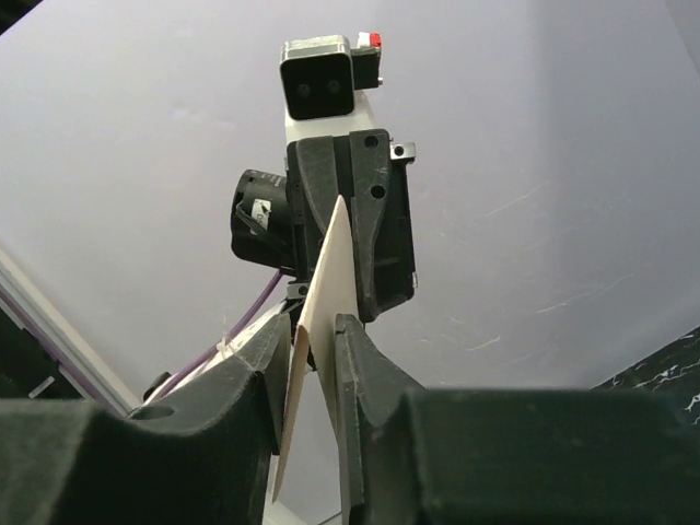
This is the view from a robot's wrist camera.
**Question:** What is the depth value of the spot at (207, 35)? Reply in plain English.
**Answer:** The spot at (207, 35) is at a depth of 668 millimeters.

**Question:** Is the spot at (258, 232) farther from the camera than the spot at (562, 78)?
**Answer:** No.

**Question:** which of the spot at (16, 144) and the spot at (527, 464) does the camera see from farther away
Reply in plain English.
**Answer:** Seen from the camera, of the spot at (16, 144) and the spot at (527, 464) the further one is the spot at (16, 144).

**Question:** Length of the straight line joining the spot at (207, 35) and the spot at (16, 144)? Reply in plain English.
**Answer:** Measured in 3D, the distance from the spot at (207, 35) to the spot at (16, 144) is 333 millimeters.

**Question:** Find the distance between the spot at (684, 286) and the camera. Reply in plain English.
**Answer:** The spot at (684, 286) appears at a camera distance of 790 millimeters.

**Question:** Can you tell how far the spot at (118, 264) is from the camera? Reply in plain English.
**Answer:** In camera coordinates, the spot at (118, 264) has a depth of 740 millimeters.

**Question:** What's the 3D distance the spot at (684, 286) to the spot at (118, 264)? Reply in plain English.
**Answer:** distance from the spot at (684, 286) to the spot at (118, 264) is roughly 919 millimeters

